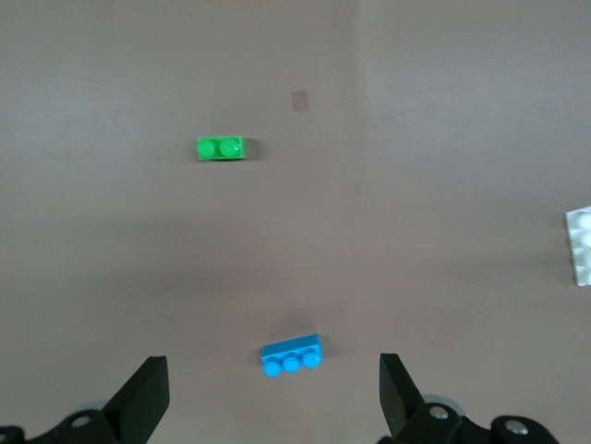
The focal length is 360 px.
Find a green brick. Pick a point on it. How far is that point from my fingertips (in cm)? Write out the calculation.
Where the fingertips would meet: at (275, 361), depth ≈ 16.4 cm
Green brick: at (212, 148), depth ≈ 50.3 cm
Ahead = object depth - fingertip depth = 50.3 - 16.4 = 33.9 cm
Right of the fingertips ≈ -11.0 cm
Down from the fingertips ≈ -17.1 cm
Straight-line distance = √(ahead² + right² + down²) = √(33.9² + (-11.0)² + (-17.1)²) = 39.5 cm
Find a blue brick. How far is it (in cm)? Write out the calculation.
Location: (288, 355)
Opposite edges: (263, 362), (321, 349)
Span in the image = √((321 - 263)² + (362 - 349)²) = 59 px
Physical span ≈ 9.5 cm
Distance from the camera = focal length · physical span / span in the image = 360 · 9.5 / 59 = 58.0 cm
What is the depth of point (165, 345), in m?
0.611
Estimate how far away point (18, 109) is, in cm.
54.3
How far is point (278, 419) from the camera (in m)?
0.637
